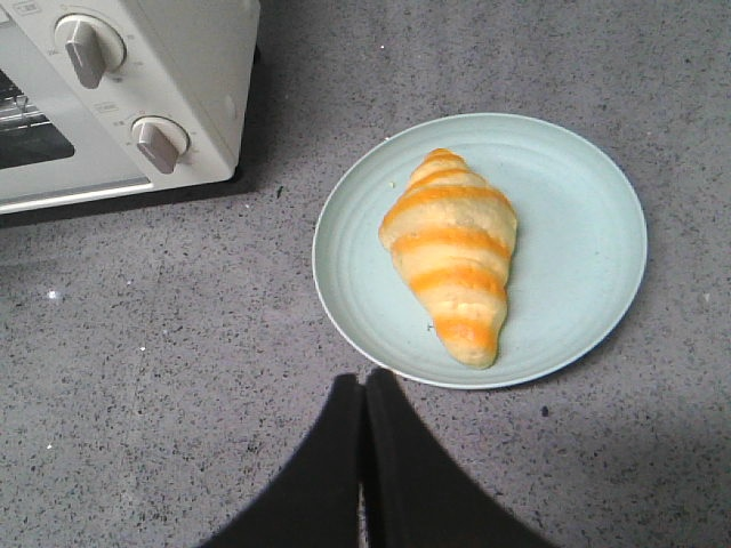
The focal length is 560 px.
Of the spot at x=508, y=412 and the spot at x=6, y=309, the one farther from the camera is the spot at x=6, y=309.
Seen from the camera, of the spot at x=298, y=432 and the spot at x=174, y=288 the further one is the spot at x=174, y=288.
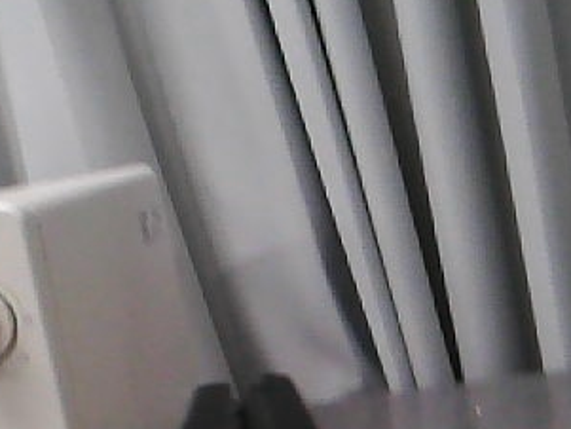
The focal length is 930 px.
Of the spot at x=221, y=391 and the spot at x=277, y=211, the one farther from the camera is the spot at x=277, y=211.
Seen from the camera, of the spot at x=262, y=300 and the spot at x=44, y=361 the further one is the spot at x=262, y=300.
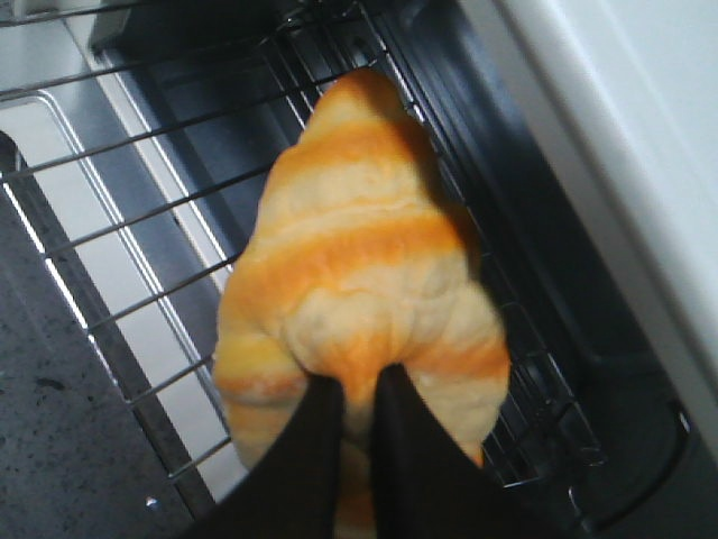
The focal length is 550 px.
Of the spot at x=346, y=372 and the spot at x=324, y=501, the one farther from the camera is the spot at x=346, y=372.
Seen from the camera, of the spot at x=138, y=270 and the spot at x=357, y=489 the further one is the spot at x=138, y=270.
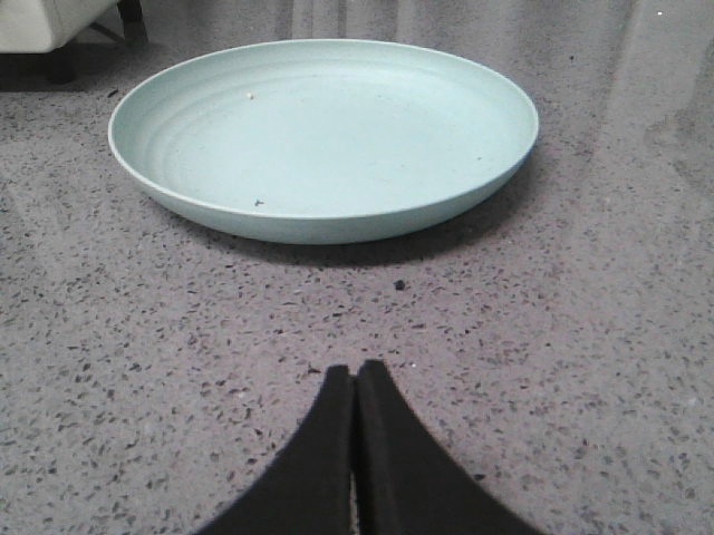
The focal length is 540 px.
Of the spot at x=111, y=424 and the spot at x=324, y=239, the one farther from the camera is the spot at x=324, y=239.
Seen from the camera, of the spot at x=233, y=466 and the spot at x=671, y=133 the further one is the spot at x=671, y=133.
